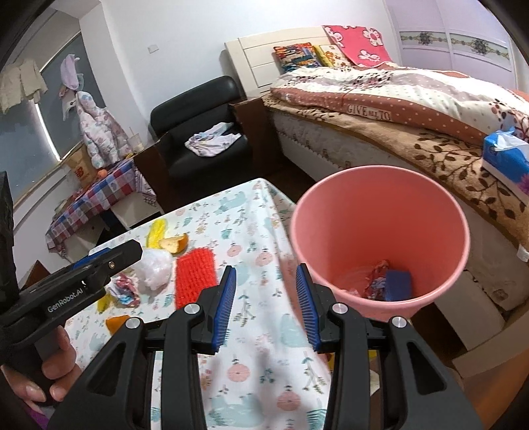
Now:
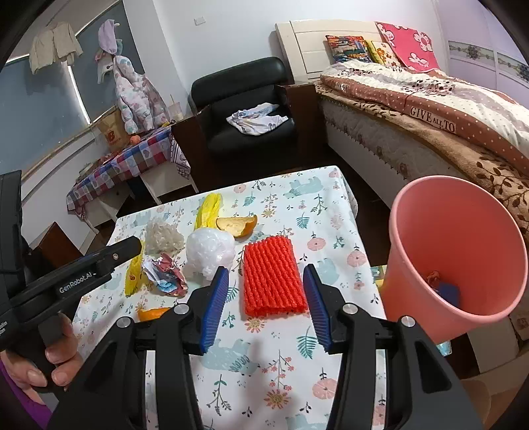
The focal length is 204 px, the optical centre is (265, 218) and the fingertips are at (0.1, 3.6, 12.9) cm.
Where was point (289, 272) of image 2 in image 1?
[206, 277]
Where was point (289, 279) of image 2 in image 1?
[206, 283]
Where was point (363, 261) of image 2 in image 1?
[270, 260]
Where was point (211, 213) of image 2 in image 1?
[156, 236]
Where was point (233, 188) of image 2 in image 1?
[175, 212]
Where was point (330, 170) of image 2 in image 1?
[254, 183]
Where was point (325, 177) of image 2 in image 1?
[249, 190]
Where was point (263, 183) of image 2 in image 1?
[198, 204]
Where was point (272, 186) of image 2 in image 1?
[205, 205]
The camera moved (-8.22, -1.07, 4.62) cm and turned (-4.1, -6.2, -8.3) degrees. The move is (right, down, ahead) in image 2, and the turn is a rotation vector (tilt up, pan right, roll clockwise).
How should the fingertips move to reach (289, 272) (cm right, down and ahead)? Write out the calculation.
Match in image 1: (206, 277)
Lens distortion: too large to triangulate
Depth by eye ≈ 20.8 cm
Right of the camera ≈ 2.6 cm
Down from the camera ≈ 5.6 cm
Offset = (right, down, depth) − fingertips = (2.6, 5.6, 20.8) − (0.1, 3.6, 12.9) = (2.5, 2.0, 7.9) cm
Is that point where the fingertips would close? no
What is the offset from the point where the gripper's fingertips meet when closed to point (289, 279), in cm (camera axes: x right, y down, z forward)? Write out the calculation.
Match in image 1: (206, 283)
Lens distortion: too large to triangulate
Depth by eye ≈ 20.2 cm
Right of the camera ≈ 2.5 cm
Down from the camera ≈ 6.3 cm
Offset = (right, down, depth) − fingertips = (2.5, 6.3, 20.2) − (0.1, 3.6, 12.9) = (2.4, 2.7, 7.3) cm
Is that point where the fingertips would close? no
